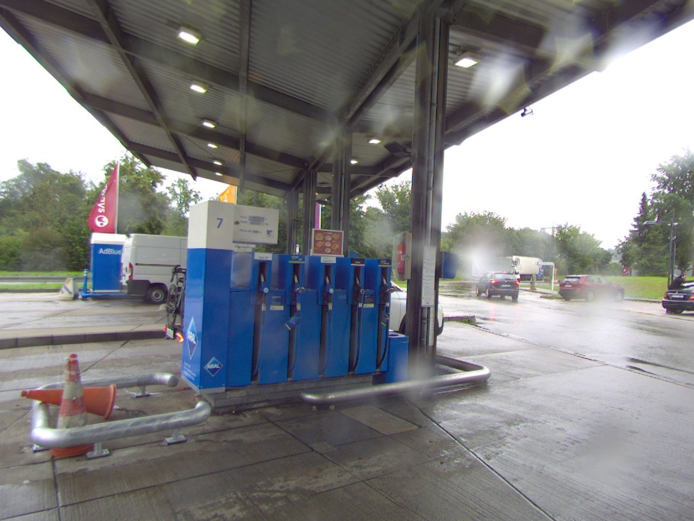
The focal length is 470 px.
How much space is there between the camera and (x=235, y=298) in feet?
15.6

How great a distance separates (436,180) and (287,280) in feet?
9.03

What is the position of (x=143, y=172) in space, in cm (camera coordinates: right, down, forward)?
(-1790, -742, 4148)

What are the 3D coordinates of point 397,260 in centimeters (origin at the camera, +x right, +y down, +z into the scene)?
(67, -1, 635)

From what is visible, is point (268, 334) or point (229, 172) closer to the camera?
point (268, 334)

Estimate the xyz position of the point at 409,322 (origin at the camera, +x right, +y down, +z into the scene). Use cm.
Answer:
(85, 82, 649)

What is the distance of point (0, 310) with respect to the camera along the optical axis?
13.0 m

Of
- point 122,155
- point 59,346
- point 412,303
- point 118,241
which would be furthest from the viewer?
point 122,155

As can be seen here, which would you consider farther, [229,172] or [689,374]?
[229,172]

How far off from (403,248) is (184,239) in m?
2.83

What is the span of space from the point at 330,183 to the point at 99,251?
1142 centimetres

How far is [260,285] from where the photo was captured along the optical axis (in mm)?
4787

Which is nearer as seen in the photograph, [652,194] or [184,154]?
[184,154]

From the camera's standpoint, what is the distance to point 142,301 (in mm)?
16745

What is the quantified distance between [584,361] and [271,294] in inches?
208

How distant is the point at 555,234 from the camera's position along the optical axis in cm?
7787

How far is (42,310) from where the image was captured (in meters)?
13.0

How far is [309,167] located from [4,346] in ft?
39.7

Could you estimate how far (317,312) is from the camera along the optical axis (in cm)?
530

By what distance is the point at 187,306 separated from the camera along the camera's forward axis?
4682mm

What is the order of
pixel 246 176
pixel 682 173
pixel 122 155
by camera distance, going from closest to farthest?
pixel 246 176 < pixel 122 155 < pixel 682 173

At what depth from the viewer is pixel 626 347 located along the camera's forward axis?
9.32 m

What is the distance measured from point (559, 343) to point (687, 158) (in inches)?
2049
